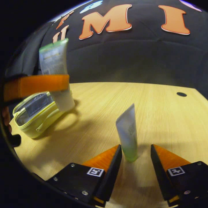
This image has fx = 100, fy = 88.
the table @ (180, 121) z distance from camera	201 mm
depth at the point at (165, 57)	382 mm
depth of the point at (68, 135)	241 mm
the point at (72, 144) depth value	211 mm
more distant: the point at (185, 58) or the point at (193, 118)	the point at (185, 58)
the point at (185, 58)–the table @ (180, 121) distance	428 mm
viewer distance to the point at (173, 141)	154 mm
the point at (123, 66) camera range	544 mm
